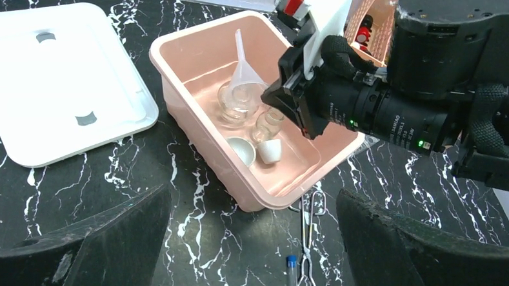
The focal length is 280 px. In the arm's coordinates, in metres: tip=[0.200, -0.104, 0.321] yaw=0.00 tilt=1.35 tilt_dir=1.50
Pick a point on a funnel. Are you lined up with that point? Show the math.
Funnel: pixel (241, 96)
Going straight down, the gripper lands at: (191, 257)
Offset right in the picture ≈ 0.049 m
Offset up in the picture ≈ 0.257 m
Picture right, in the arm's axes = (cos(yaw), sin(yaw)) = (cos(0.00), sin(0.00)) = (1.000, 0.000)
Picture up, in the arm's axes = (-sin(yaw), cos(yaw)) = (0.000, 1.000)
Move = offset right × picture right + offset up × picture up = 0.049 × (1.000, 0.000) + 0.257 × (0.000, 1.000) = (0.049, 0.257) m
New position = tip + move = (0.200, -0.104) + (0.049, 0.257) = (0.249, 0.153) m
Distance to move = √(0.049² + 0.257²) = 0.262 m
Lined up (within 0.02 m)? 0.262 ≥ 0.02, so no
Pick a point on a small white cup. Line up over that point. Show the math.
Small white cup: pixel (269, 148)
Going straight down, the gripper lands at: (191, 257)
Offset right in the picture ≈ 0.111 m
Offset up in the picture ≈ 0.182 m
Picture right, in the arm's axes = (cos(yaw), sin(yaw)) = (cos(0.00), sin(0.00)) = (1.000, 0.000)
Picture up, in the arm's axes = (-sin(yaw), cos(yaw)) = (0.000, 1.000)
Move = offset right × picture right + offset up × picture up = 0.111 × (1.000, 0.000) + 0.182 × (0.000, 1.000) = (0.111, 0.182) m
New position = tip + move = (0.200, -0.104) + (0.111, 0.182) = (0.311, 0.078) m
Distance to move = √(0.111² + 0.182²) = 0.213 m
Lined up to begin with (within 0.02 m)? 0.213 ≥ 0.02, so no
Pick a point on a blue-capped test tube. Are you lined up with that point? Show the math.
Blue-capped test tube: pixel (290, 259)
Going straight down, the gripper lands at: (191, 257)
Offset right in the picture ≈ 0.157 m
Offset up in the picture ≈ 0.003 m
Picture right, in the arm's axes = (cos(yaw), sin(yaw)) = (cos(0.00), sin(0.00)) = (1.000, 0.000)
Picture up, in the arm's axes = (-sin(yaw), cos(yaw)) = (0.000, 1.000)
Move = offset right × picture right + offset up × picture up = 0.157 × (1.000, 0.000) + 0.003 × (0.000, 1.000) = (0.157, 0.003) m
New position = tip + move = (0.200, -0.104) + (0.157, 0.003) = (0.357, -0.101) m
Distance to move = √(0.157² + 0.003²) = 0.157 m
Lined up (within 0.02 m)? 0.157 ≥ 0.02, so no
